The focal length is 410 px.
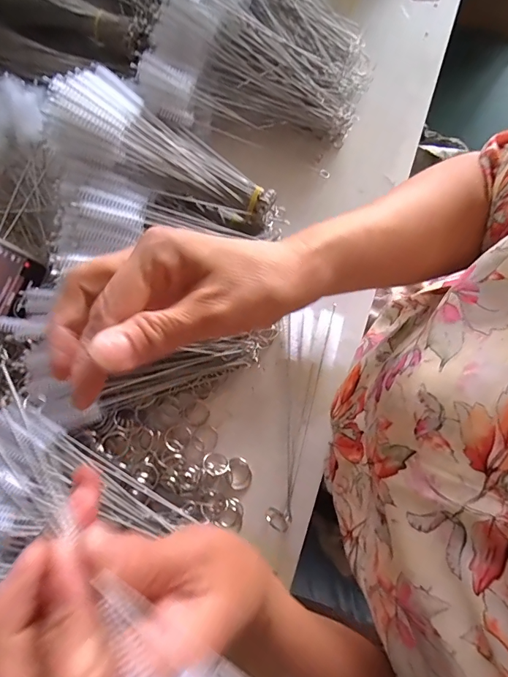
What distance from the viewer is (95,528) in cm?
14.6

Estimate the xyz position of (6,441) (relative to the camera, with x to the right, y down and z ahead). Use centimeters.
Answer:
(-20.6, 8.6, 34.2)

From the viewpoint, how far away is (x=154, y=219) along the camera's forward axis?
0.353 m

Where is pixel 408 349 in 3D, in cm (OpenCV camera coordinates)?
(9.9, 0.7, 26.4)

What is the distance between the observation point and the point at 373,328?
1.233 feet

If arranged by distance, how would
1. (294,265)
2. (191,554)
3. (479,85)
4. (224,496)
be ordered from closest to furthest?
(191,554), (294,265), (224,496), (479,85)

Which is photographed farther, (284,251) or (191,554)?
(284,251)

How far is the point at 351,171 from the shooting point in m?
0.451

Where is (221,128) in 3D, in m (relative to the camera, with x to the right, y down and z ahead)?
(-0.034, -0.214, 0.415)

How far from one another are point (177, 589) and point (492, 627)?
0.471 ft

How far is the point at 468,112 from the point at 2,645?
1.644m

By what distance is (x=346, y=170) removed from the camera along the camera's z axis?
1.478 ft

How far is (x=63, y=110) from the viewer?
0.314 metres

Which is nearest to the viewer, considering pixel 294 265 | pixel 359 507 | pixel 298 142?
pixel 294 265

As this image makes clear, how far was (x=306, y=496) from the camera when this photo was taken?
39.4cm

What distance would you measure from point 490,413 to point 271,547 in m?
0.254

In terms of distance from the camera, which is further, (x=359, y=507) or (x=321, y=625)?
(x=359, y=507)

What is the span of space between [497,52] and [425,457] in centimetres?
146.7

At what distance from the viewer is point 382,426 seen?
0.254 m

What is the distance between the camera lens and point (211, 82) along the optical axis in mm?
408

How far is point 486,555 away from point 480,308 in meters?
0.126

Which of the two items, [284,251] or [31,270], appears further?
[31,270]

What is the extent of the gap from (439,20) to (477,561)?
57.8 centimetres
